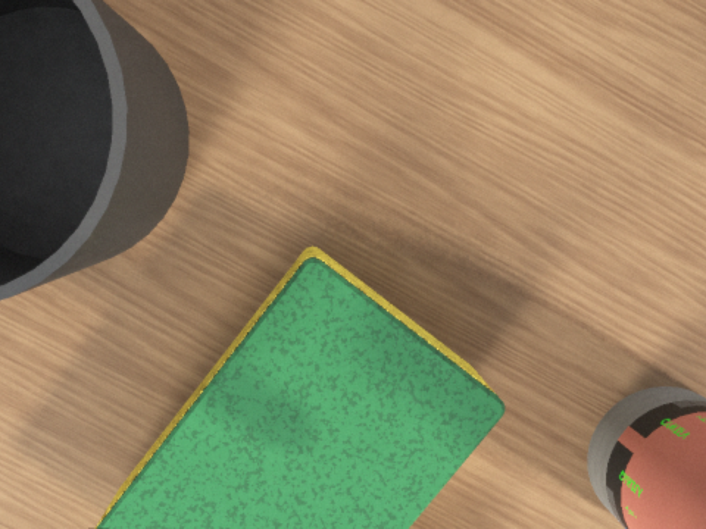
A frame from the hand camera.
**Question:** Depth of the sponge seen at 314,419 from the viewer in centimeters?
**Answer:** Approximately 19.3 cm.

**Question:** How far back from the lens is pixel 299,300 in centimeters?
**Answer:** Approximately 18.9 cm.

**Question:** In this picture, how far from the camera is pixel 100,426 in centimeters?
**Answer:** Approximately 22.9 cm.

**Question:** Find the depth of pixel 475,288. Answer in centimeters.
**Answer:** Approximately 23.1 cm.

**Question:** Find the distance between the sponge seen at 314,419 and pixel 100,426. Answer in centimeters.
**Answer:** Approximately 8.3 cm.

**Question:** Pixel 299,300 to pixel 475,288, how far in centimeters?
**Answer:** Approximately 6.9 cm.

